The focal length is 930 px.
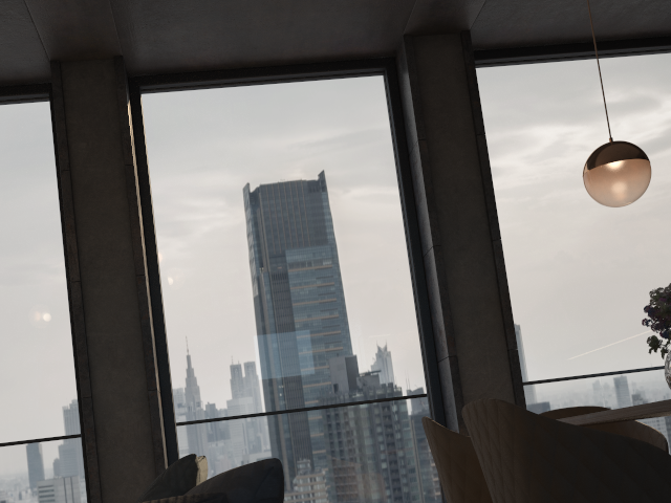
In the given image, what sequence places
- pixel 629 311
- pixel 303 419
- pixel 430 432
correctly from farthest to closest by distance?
pixel 629 311, pixel 303 419, pixel 430 432

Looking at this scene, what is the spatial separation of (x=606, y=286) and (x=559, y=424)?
3296 mm

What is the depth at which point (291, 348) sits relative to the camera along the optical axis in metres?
5.10

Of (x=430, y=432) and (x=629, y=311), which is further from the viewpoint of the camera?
(x=629, y=311)

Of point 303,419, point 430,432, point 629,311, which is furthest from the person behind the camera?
point 629,311

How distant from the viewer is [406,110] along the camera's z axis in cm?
536

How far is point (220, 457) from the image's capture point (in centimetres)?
490

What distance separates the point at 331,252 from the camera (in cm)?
525

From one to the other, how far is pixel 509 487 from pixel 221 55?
348cm

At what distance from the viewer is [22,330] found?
195 inches

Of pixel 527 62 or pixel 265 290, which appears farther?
pixel 527 62

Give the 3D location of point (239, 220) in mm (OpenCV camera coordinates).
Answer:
(-538, -170, 5236)

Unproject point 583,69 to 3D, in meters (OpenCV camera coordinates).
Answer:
(1.47, -1.07, 5.70)

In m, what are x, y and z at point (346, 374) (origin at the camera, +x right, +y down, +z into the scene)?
(0.06, 0.68, 5.10)

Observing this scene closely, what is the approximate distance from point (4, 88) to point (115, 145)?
782 millimetres

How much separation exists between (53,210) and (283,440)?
1790 millimetres

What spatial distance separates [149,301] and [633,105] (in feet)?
10.1

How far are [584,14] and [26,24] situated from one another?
2976mm

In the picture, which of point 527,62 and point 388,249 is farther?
point 527,62

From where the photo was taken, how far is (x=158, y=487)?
83.7 inches

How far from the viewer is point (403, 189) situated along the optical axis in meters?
5.35

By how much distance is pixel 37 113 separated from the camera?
5249 millimetres

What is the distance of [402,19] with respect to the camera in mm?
5114
